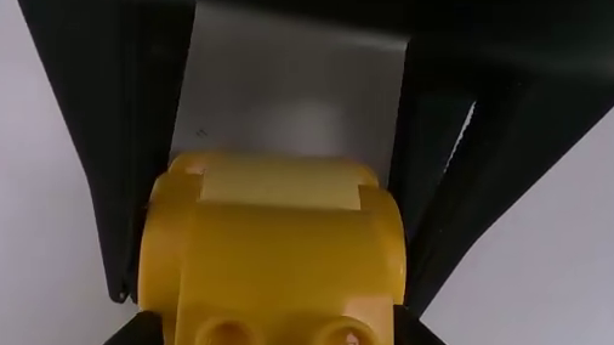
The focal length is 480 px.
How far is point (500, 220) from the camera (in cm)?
13.5
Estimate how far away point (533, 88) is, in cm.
7.3
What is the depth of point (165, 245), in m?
0.087
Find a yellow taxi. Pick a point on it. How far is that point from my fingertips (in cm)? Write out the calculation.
Where the fingertips would meet: at (272, 335), depth ≈ 9.5 cm
Yellow taxi: at (284, 270), depth ≈ 7.9 cm
Ahead = object depth − fingertip depth = 7.9 − 9.5 = -1.6 cm
Right of the fingertips ≈ 0.2 cm
Down from the fingertips ≈ -1.7 cm
Distance = √(ahead² + right² + down²) = √((-1.6)² + 0.2² + (-1.7)²) = 2.3 cm
